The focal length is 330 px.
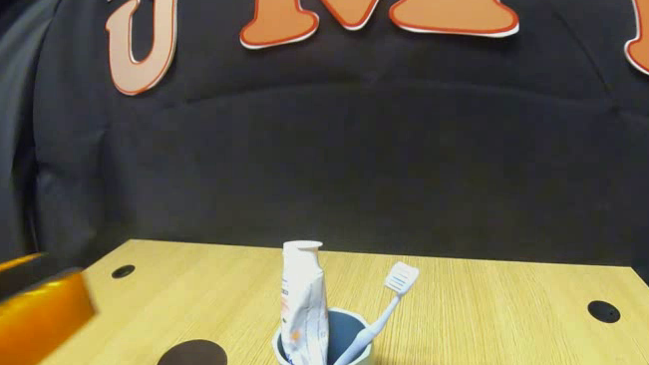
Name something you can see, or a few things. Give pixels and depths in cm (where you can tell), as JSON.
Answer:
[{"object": "white toothbrush", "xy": [383, 312]}, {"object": "white toothpaste tube", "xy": [303, 309]}, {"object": "wooden desktop", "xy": [519, 340], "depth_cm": 28.2}]

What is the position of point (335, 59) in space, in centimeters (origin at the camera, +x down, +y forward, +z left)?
(-19.6, 41.2, -1.0)

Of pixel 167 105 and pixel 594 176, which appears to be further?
pixel 167 105

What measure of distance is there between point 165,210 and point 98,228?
26.1 cm

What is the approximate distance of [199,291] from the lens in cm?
45.9

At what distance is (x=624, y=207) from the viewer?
332 millimetres

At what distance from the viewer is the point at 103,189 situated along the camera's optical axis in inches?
27.72

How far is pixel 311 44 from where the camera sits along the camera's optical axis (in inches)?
16.18

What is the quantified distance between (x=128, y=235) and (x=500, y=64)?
0.929m

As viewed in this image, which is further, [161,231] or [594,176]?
[161,231]

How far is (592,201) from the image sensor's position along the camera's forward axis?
35.6 centimetres

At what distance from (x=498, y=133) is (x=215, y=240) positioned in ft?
1.865

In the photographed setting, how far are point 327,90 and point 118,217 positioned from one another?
2.229 ft

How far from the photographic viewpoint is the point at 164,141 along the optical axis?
571 millimetres

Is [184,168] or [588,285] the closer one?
[588,285]

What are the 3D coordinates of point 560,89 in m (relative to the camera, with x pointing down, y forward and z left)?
(-0.164, 0.318, -0.293)

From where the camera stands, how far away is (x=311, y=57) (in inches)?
16.54

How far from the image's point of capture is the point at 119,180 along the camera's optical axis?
673 mm
